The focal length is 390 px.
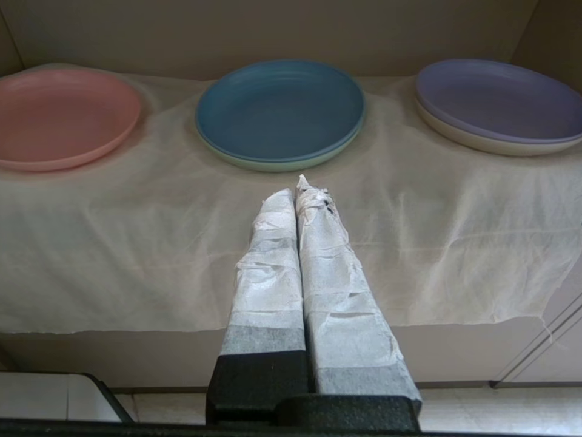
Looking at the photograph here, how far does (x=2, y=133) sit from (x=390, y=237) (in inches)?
17.68

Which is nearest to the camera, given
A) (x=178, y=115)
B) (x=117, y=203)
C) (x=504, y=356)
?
(x=117, y=203)

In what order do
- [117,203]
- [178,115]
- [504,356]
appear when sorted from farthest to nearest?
[504,356]
[178,115]
[117,203]

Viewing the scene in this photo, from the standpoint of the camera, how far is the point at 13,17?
1.758ft

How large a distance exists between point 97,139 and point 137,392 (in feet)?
1.55

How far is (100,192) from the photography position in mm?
386

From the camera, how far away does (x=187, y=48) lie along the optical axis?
584mm

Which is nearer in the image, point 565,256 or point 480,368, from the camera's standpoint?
point 565,256

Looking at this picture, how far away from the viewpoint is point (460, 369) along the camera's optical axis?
0.69 m

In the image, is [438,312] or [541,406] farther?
[541,406]

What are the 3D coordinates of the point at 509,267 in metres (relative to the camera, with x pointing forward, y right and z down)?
(0.467, 0.253, 0.057)

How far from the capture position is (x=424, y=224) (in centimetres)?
41.7

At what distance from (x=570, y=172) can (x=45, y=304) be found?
60.4 cm

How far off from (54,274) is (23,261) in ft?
0.11

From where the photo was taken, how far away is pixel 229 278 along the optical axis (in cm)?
42.8

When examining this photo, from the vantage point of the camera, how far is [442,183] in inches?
16.52

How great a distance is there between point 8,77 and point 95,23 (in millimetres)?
157

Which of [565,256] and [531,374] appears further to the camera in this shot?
[531,374]

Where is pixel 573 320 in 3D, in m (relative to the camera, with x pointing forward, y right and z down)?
(0.586, 0.408, 0.147)

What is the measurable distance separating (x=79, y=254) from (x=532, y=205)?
486mm

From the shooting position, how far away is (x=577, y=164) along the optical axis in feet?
1.38

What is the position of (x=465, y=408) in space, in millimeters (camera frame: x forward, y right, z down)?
(715, 313, 343)

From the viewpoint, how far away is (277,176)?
1.302ft
